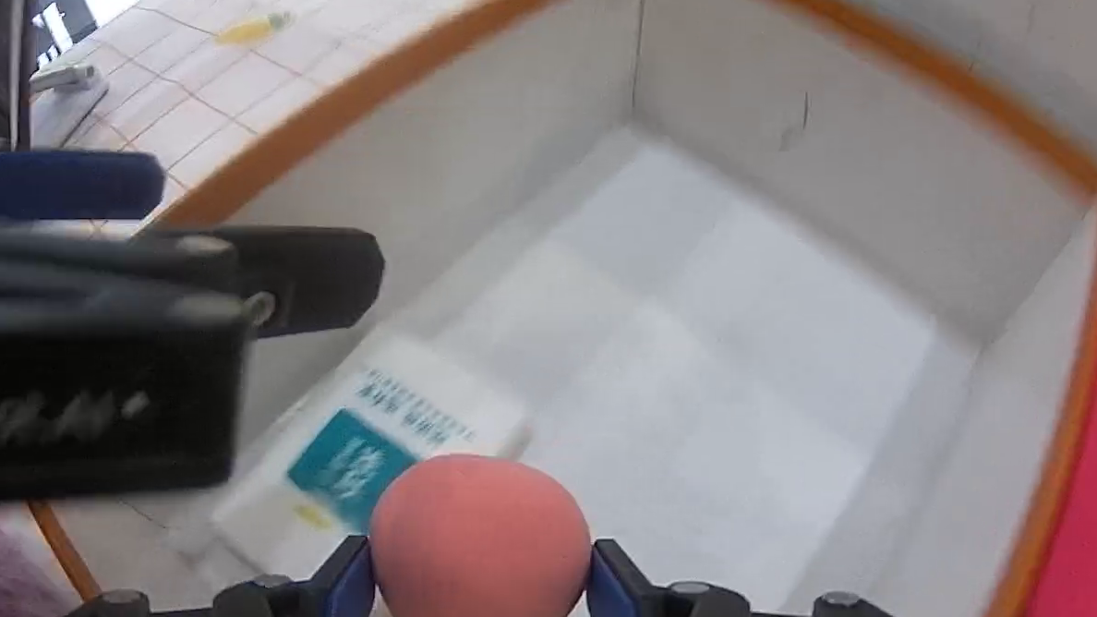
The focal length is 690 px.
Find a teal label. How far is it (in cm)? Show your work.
Location: (347, 465)
Edges: (323, 506), (379, 433)
Apparent span = √((379 − 323)² + (506 − 433)²) = 92 px
Real span ≈ 3.3 cm
Distance = focal length × real span ÷ apparent span = 690 × 3.3 ÷ 92 = 24.8 cm
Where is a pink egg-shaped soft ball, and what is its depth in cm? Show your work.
Location: (481, 549)
Edges: (384, 597), (578, 506)
Apparent span = √((578 − 384)² + (597 − 506)²) = 214 px
Real span ≈ 4.3 cm
Distance = focal length × real span ÷ apparent span = 690 × 4.3 ÷ 214 = 13.9 cm
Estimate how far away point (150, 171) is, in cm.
16.2
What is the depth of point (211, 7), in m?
0.44
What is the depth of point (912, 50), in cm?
19.7
